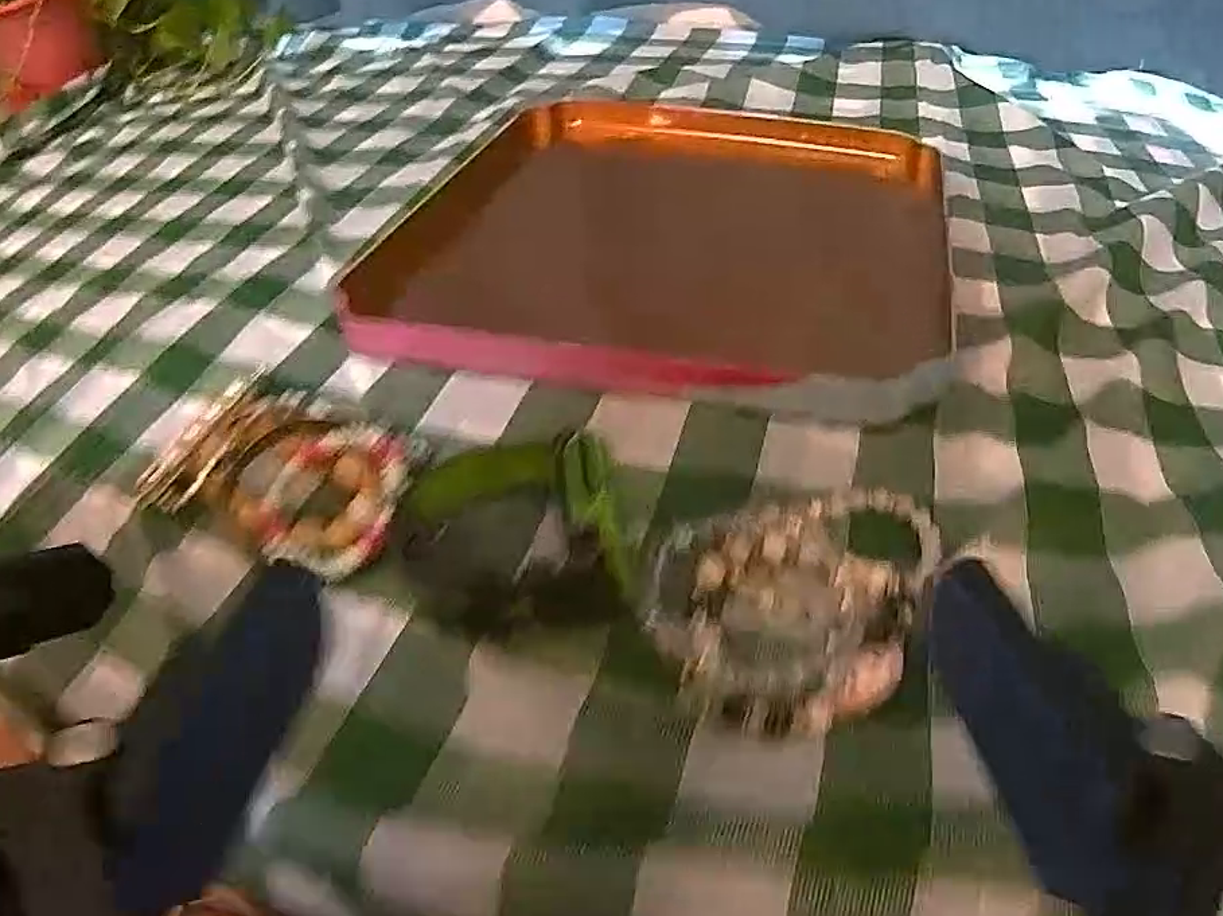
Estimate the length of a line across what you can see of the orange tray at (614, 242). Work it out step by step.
Real span ≈ 26.4 cm
Edge pixels: (384, 232), (949, 262)
Span in pixels = √((949 - 384)² + (262 - 232)²) = 566 px
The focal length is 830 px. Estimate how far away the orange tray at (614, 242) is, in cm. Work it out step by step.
Distance from the camera = focal length × real span / span in pixels = 830 × 26.4 / 566 = 38.7 cm
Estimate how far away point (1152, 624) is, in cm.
18.2
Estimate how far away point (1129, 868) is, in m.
0.057
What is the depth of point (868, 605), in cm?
20.8
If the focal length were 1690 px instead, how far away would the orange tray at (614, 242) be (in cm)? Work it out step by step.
Distance from the camera = focal length × real span / span in pixels = 1690 × 26.4 / 566 = 78.8 cm
